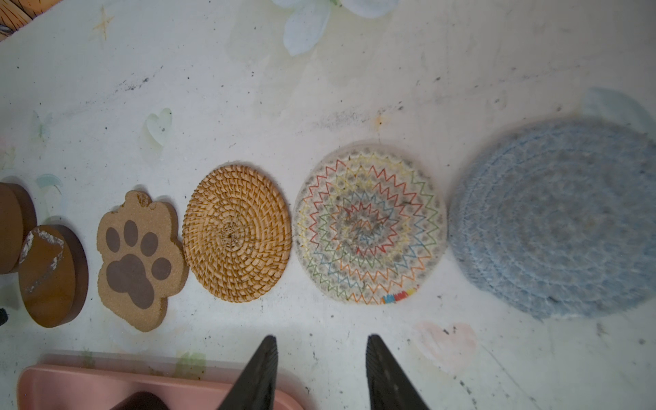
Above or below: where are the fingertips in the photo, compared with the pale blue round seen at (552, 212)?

below

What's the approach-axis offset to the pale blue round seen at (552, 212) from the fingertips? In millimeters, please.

53 mm

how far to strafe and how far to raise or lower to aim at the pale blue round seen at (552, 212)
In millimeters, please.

131 mm right, 32 mm up

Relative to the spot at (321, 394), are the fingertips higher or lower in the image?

higher

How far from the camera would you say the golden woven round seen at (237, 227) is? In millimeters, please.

190 mm

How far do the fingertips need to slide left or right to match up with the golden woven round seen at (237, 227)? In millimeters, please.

67 mm left

